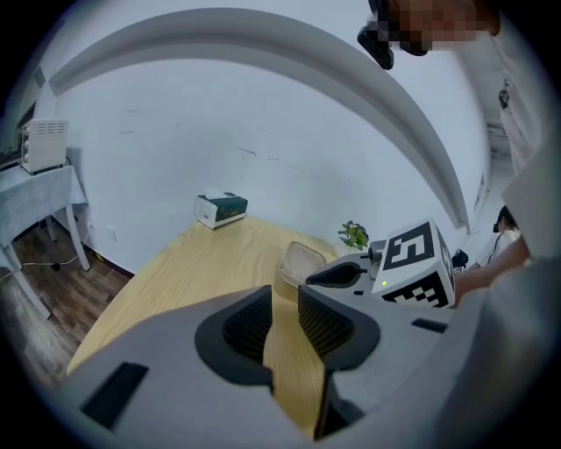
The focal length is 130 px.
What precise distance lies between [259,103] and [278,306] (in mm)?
627

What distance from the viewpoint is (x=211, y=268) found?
0.234m

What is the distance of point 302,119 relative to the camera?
434 millimetres

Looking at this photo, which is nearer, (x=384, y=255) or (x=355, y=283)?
(x=384, y=255)

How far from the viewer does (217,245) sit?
30.2 cm

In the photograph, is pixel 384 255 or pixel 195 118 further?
pixel 195 118

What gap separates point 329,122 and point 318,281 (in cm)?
57.6

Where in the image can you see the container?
(301, 260)

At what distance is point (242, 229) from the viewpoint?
1.365ft

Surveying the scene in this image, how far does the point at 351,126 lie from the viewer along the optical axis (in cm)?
46.0

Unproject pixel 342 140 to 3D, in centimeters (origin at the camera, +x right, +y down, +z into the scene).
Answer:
(25.5, -34.9, 48.1)

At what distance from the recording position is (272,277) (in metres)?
0.279

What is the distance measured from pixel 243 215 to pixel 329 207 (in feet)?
1.246

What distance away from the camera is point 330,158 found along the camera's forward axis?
1.660 ft

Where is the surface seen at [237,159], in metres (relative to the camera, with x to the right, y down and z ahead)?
(-0.172, -0.243, 0.462)

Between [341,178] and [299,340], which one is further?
[341,178]

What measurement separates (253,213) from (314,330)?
0.508 meters

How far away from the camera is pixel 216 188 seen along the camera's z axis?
491 millimetres
